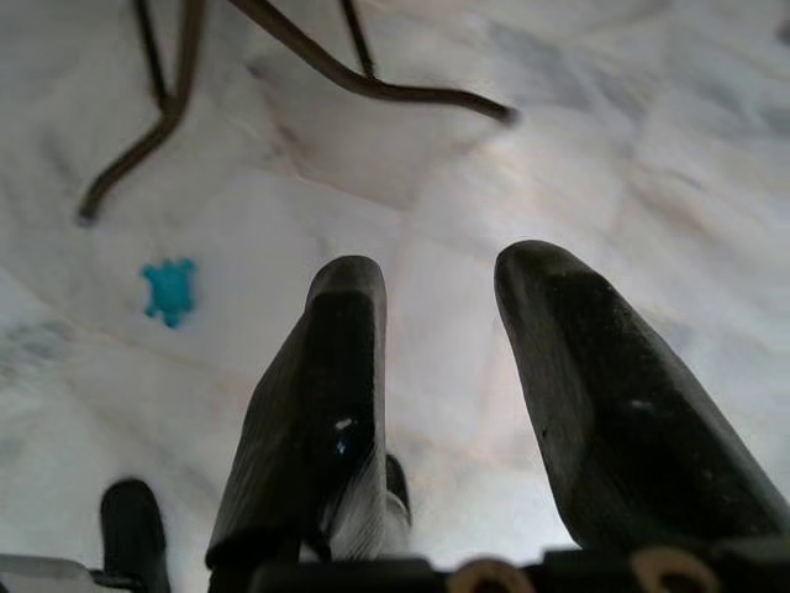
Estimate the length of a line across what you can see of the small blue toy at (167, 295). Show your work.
Actual size ≈ 9.2 cm
Opposite edges: (167, 260), (167, 326)
Size in the image = 326 - 260 = 66 px
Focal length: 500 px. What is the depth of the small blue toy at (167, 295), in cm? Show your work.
Distance = focal length × actual size / size in the image = 500 × 9.2 / 66 = 69.7 cm
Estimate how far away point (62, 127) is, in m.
0.814
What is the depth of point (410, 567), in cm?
8.1
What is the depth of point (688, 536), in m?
0.094
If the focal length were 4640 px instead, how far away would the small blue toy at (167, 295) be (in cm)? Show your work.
Distance = focal length × actual size / size in the image = 4640 × 9.2 / 66 = 646.8 cm
